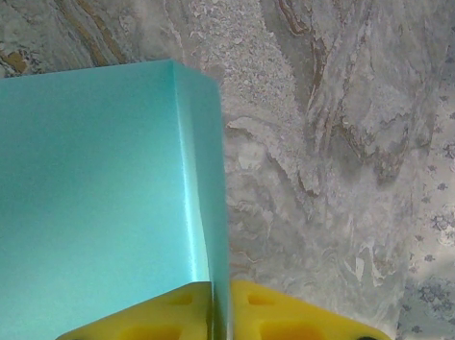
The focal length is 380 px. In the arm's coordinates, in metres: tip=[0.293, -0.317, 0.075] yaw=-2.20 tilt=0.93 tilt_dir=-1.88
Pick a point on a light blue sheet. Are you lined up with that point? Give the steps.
Light blue sheet: pixel (63, 192)
Spot straight below the gripper: (87, 243)
Offset right in the picture ≈ -0.007 m
Offset up in the picture ≈ 0.020 m
Picture right, in the arm's axes = (cos(yaw), sin(yaw)) = (cos(-2.20), sin(-2.20)) = (-0.589, -0.808)
Picture up, in the arm's axes = (-sin(yaw), cos(yaw)) = (0.808, -0.589)
Move = offset right × picture right + offset up × picture up = -0.007 × (-0.589, -0.808) + 0.020 × (0.808, -0.589) = (0.020, -0.006) m
Target = tip + move = (0.293, -0.317) + (0.020, -0.006) = (0.313, -0.323) m
Distance to move = √(0.020² + (-0.006)²) = 0.021 m
Lined up (within 0.02 m)? 0.021 ≥ 0.02, so no
